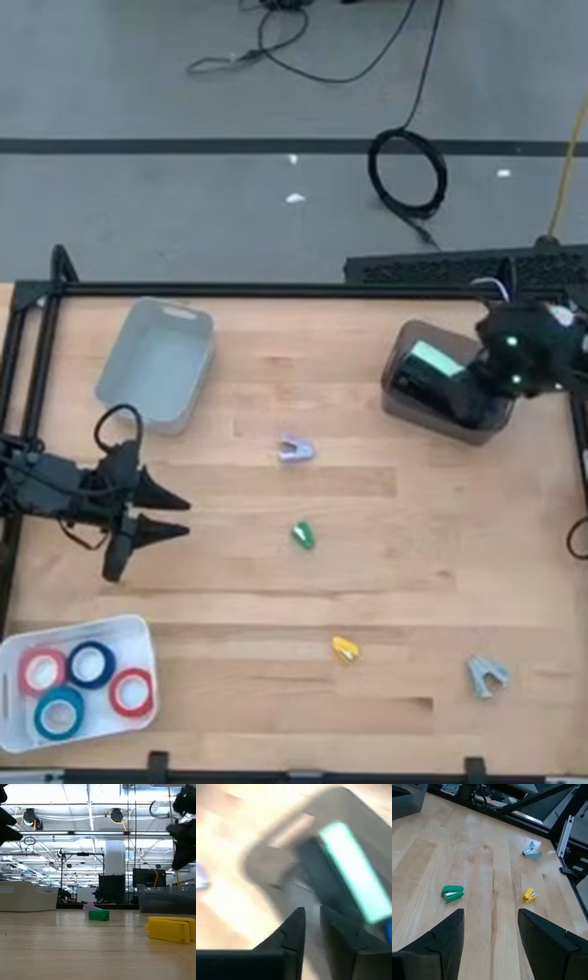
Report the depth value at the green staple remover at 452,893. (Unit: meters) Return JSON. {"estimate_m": 0.296}
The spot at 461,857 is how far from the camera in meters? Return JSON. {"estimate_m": 0.402}
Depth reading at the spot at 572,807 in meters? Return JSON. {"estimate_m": 0.626}
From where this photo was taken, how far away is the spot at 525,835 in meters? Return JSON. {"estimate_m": 0.631}
